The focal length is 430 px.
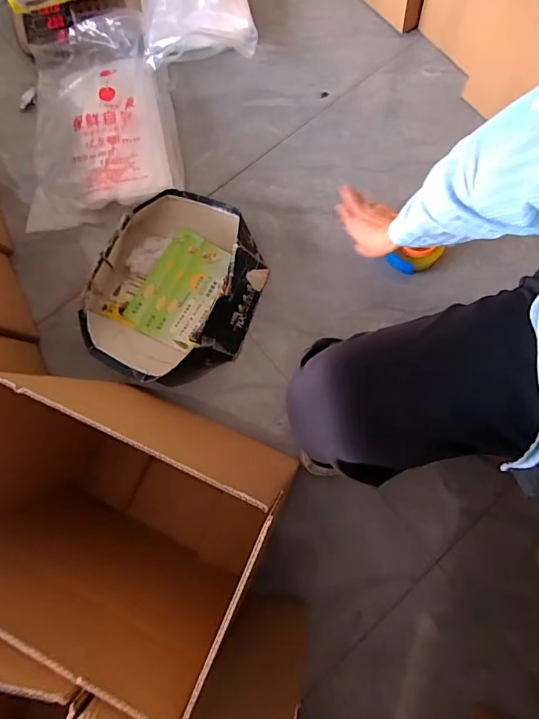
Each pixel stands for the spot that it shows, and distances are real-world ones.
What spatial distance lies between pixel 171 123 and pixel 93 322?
1.428ft

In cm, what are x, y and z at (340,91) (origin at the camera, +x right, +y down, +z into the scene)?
(15.7, -60.1, 84.9)

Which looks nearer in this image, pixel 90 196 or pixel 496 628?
pixel 496 628

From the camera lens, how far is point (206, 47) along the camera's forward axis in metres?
0.88

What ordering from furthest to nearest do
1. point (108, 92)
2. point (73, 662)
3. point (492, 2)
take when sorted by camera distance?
point (108, 92), point (492, 2), point (73, 662)

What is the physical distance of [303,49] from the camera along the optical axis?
88.3cm

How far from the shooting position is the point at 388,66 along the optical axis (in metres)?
0.84

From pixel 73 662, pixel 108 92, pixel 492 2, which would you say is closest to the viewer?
pixel 73 662

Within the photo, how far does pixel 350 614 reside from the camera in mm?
746

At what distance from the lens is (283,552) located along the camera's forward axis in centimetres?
76.6

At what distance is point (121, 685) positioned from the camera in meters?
0.47

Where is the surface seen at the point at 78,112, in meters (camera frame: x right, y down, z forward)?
(-0.396, -0.524, 0.867)

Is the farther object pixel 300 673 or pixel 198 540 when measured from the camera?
pixel 198 540

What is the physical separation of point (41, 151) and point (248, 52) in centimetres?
49.4

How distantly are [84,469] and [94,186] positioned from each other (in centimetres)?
52.9

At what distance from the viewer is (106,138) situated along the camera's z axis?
2.817 feet

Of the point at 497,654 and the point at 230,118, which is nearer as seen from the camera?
the point at 497,654

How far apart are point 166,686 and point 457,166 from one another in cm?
61.1

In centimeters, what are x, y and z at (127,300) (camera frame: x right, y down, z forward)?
(-26.5, -12.6, 84.8)

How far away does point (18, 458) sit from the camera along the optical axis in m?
0.72

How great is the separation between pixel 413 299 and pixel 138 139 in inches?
25.33

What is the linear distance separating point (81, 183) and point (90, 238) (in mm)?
112

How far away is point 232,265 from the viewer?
0.73m
